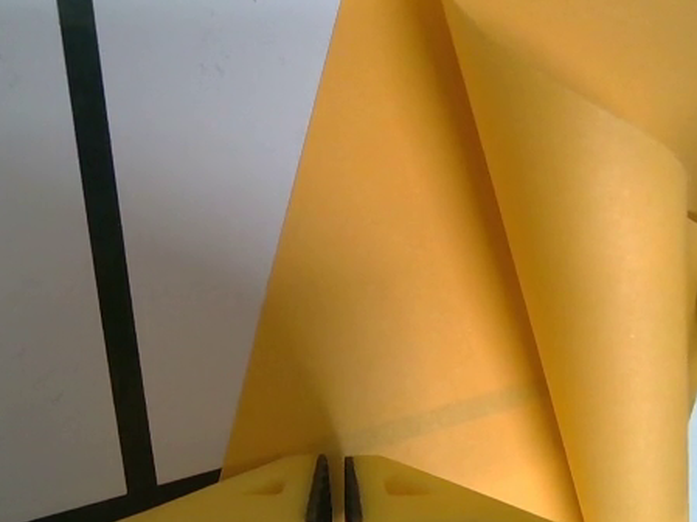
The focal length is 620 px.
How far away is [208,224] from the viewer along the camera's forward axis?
81mm

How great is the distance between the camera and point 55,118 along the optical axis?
2.79 inches

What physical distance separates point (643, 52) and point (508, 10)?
0.03m

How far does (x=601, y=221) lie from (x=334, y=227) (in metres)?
0.04

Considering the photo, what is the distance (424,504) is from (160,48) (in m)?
0.06

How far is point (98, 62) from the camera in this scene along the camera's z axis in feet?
0.24

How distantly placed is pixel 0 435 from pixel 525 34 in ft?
0.31

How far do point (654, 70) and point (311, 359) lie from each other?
0.08 metres

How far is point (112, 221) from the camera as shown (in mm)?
76

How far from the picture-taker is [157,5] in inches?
2.91

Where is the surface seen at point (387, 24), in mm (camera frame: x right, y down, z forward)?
(5, -34, 87)

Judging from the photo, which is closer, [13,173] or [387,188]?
[13,173]

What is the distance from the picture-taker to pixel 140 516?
70 millimetres

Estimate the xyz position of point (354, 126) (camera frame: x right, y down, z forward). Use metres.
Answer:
(0.001, -0.019, 0.087)

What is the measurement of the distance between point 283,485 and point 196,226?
36 mm

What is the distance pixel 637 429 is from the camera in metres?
0.10

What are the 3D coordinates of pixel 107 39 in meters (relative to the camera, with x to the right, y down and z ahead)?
(-0.029, -0.027, 0.072)

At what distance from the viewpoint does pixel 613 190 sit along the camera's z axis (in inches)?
3.31

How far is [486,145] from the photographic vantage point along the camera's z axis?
0.09m

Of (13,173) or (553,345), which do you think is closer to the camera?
(13,173)

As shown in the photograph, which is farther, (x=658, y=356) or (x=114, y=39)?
(x=658, y=356)
